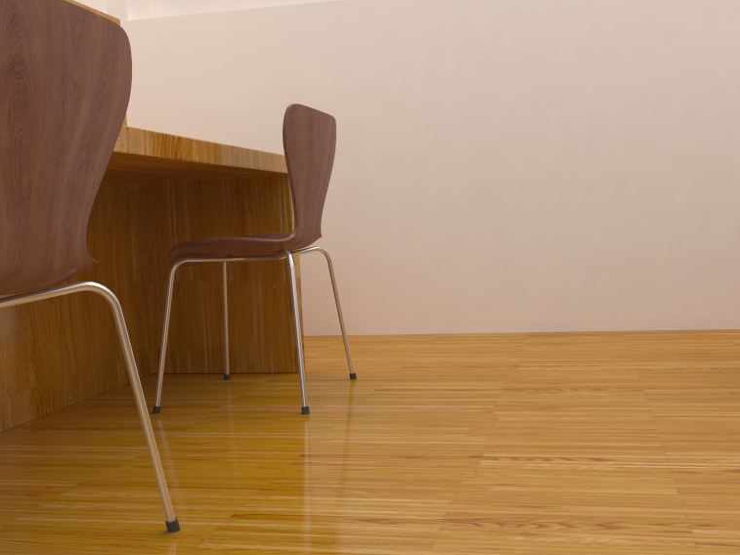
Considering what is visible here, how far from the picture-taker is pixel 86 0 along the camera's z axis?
3.58 meters

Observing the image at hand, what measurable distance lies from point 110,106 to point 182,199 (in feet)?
4.54

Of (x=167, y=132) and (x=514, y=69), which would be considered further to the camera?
(x=167, y=132)

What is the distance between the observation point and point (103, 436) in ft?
5.95

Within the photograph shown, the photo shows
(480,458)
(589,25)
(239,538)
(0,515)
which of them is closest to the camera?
(239,538)

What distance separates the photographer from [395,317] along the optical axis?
3149 mm

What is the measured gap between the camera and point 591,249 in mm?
2965

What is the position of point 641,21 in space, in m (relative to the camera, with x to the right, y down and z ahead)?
(0.91, -0.86, 2.87)

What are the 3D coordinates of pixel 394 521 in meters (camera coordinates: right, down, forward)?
(0.03, 0.34, 1.21)

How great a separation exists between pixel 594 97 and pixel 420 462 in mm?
1837

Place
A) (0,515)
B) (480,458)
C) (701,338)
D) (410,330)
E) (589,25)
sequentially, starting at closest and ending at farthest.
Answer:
1. (0,515)
2. (480,458)
3. (701,338)
4. (589,25)
5. (410,330)

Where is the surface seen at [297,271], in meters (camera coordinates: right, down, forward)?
(-0.20, -0.02, 2.44)

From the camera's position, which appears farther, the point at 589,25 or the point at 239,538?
the point at 589,25

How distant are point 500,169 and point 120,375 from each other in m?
1.45

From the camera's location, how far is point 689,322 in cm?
290

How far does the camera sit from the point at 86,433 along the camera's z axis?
1847 mm

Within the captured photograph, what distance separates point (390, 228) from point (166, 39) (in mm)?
1107

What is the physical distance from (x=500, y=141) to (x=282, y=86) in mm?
824

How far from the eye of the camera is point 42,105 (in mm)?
966

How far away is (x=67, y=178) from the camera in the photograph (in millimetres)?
1038

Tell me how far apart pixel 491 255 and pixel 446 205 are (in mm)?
239

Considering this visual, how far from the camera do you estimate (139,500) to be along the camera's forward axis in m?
1.37

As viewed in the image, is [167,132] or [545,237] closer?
[545,237]
